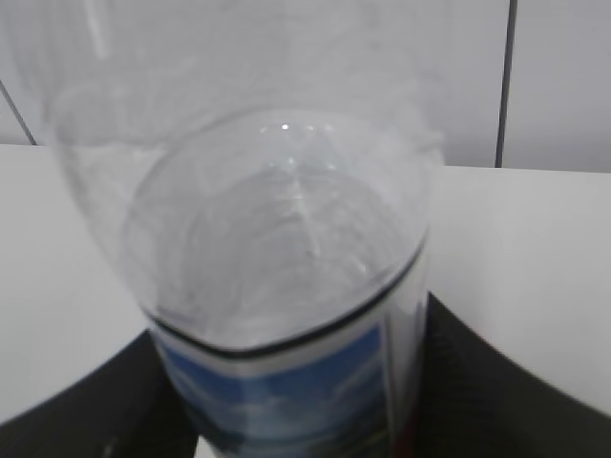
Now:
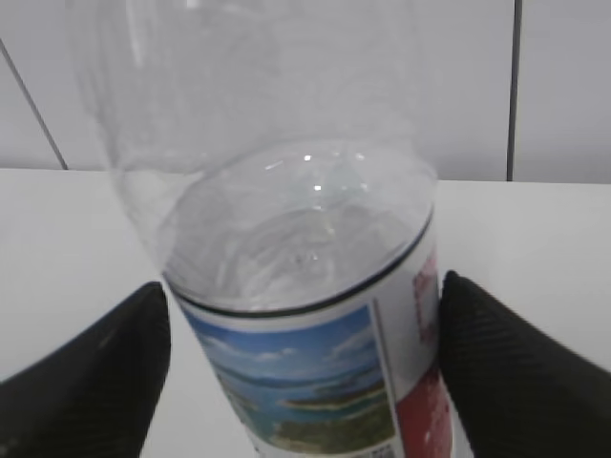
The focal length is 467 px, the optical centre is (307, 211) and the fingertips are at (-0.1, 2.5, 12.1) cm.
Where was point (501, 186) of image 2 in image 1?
[492, 173]
